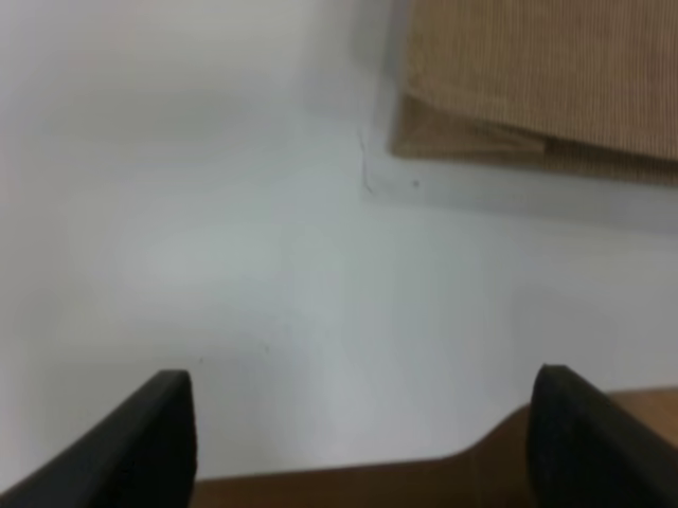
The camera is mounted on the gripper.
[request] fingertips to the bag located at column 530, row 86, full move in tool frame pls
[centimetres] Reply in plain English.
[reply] 8.9 centimetres right, 2.9 centimetres up and 22.6 centimetres forward.
